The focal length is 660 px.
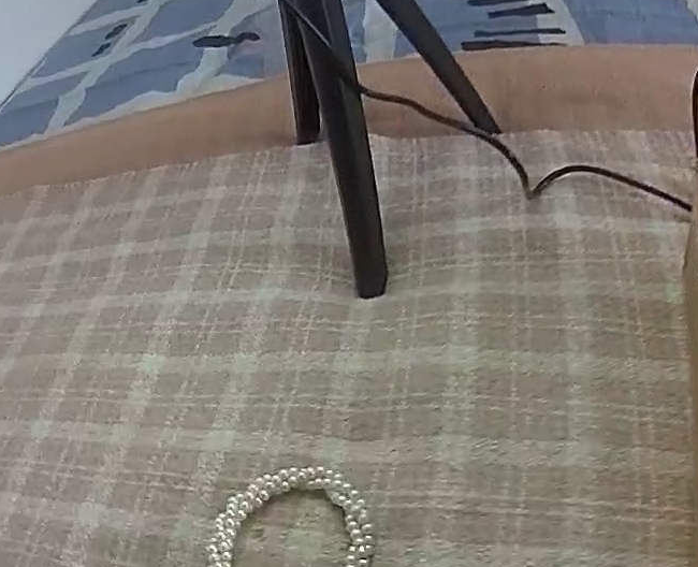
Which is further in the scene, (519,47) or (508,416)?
(519,47)

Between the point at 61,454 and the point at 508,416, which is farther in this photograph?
the point at 61,454

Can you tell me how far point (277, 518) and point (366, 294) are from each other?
110 millimetres

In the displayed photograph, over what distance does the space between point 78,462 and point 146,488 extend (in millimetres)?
41

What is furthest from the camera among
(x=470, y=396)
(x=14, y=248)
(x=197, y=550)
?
(x=14, y=248)

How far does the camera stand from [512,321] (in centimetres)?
26.8

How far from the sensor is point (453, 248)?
11.98 inches

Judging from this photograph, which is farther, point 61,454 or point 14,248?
point 14,248

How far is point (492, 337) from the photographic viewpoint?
0.866 feet

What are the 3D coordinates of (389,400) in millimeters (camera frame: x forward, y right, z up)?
(254, 16, -44)

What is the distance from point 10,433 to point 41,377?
3.5 centimetres

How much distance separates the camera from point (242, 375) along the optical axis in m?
0.28

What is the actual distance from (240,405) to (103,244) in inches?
6.40

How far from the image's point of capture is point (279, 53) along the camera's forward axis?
51.9 centimetres

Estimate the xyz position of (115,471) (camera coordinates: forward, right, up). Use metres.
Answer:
(0.257, -0.097, -0.078)

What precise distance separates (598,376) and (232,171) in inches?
9.54

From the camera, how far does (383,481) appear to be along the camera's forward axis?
23.0 centimetres

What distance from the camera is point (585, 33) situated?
45.6 centimetres

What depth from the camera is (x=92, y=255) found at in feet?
1.21

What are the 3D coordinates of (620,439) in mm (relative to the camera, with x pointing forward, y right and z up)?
(220, 100, -50)

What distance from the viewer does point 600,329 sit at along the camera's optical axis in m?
0.26

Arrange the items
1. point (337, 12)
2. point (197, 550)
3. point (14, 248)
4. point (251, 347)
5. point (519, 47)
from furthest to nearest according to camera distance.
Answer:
point (519, 47) > point (14, 248) > point (251, 347) > point (337, 12) > point (197, 550)

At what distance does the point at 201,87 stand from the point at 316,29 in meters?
0.28
